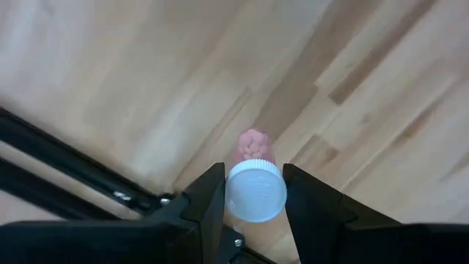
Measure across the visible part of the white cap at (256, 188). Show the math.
True span ≈ 2.6 cm
Endpoints: (256, 159), (256, 221)
Apparent span = 221 − 159 = 62 px
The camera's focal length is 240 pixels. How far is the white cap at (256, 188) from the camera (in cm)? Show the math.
Distance from the camera = focal length × true span ÷ apparent span = 240 × 2.6 ÷ 62 = 10.1 cm
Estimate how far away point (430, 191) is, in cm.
33.5
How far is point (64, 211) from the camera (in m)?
0.28
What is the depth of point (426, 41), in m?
0.26
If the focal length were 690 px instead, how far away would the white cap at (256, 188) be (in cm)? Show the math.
Distance from the camera = focal length × true span ÷ apparent span = 690 × 2.6 ÷ 62 = 28.9 cm
